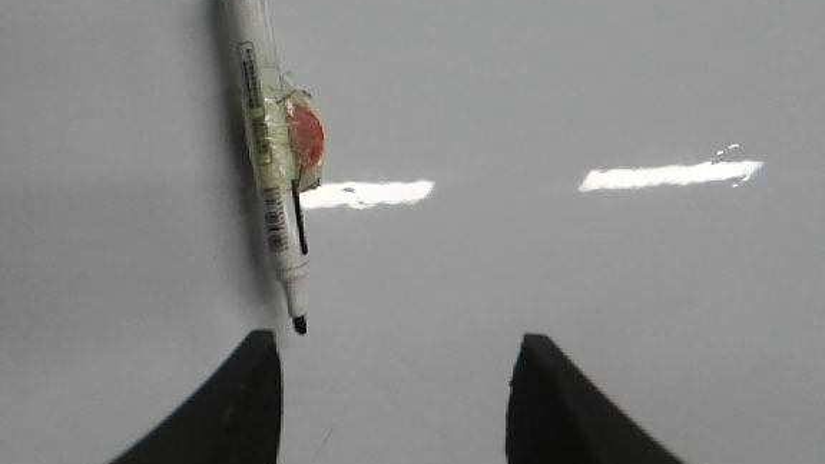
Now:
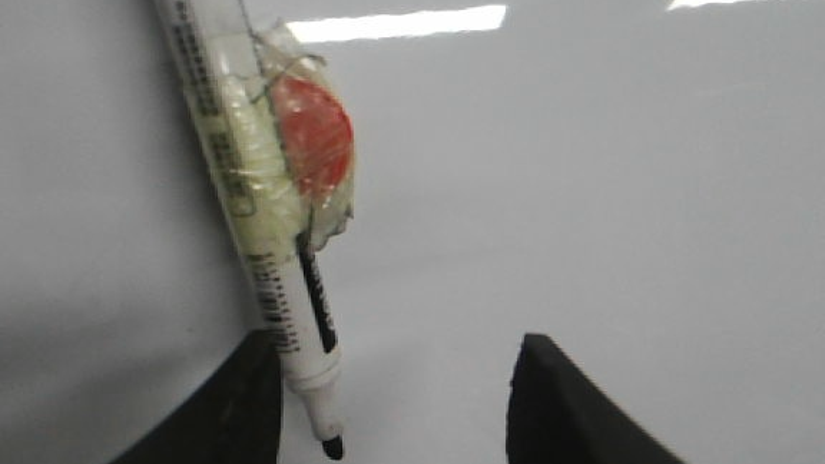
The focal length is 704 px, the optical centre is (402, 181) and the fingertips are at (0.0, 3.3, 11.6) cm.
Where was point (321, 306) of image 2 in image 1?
[301, 226]
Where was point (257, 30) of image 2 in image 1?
[281, 70]
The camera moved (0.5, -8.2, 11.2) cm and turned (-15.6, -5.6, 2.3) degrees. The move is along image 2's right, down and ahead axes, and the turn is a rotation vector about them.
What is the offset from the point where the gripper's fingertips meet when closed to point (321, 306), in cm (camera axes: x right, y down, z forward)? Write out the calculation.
Same point in image 1: (301, 226)
Lens distortion: small
Without the rotation = (301, 226) rotated by (15.6, 5.6, -2.3) degrees = (368, 35)
Parallax in y = 35 - 306 = -271 px
Pixels from centre = 35 - 181 = -146 px
Depth = (focal length * move down - pixels from centre * move ahead) / parallax = (704 * (-8.2) - (-146) * 11.2) / (-271) = (-5772.8 - (-1635.2)) / (-271) = -4137.6 / (-271) = 15.3 cm
Right of the camera = (x - centre x) * depth / focal length = (321 - 402) * 15.3 / 704 = -1.8 cm
Down from the camera = (y - centre y) * depth / focal length = (306 - 181) * 15.3 / 704 = 2.7 cm
Offset = (right, down, depth) - fingertips = (-1.8, 2.7, 15.3) - (0.0, 3.3, 11.6) = (-1.8, -0.6, 3.7) cm
Would the fingertips close on that exact spot? no
